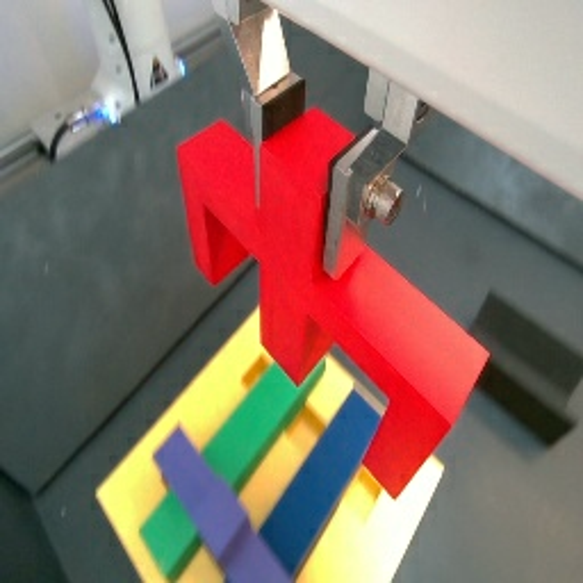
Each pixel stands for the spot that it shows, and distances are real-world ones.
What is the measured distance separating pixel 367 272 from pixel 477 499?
0.32 metres

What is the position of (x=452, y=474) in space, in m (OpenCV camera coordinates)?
(0.180, 0.146, 0.380)

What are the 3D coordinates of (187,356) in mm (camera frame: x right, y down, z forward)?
(-123, 60, 454)

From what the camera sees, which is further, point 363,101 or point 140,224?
point 363,101

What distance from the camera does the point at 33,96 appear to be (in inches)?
26.35

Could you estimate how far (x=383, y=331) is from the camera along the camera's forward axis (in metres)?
0.14

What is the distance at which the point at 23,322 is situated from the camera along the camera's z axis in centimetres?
36.2

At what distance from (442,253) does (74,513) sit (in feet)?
1.73

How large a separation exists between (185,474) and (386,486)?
0.588 ft

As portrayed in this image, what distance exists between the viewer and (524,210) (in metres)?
0.54

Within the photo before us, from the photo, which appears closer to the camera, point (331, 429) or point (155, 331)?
point (331, 429)

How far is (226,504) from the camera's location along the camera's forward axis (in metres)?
0.25

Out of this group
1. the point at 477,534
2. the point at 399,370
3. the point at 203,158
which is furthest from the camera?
the point at 477,534

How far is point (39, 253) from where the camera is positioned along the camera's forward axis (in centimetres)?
37.1

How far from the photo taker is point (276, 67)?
13.3 cm

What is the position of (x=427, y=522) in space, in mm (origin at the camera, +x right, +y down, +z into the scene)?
(144, 174, 358)

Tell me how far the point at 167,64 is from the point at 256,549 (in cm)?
53.6

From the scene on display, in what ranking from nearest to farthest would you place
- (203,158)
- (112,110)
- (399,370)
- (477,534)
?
(399,370), (203,158), (477,534), (112,110)

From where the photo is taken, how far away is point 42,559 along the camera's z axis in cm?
32.7

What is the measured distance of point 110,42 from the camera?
508 mm

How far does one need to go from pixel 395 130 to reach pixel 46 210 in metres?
0.40

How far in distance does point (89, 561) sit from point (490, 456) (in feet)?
1.39

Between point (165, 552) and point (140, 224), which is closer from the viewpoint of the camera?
point (165, 552)
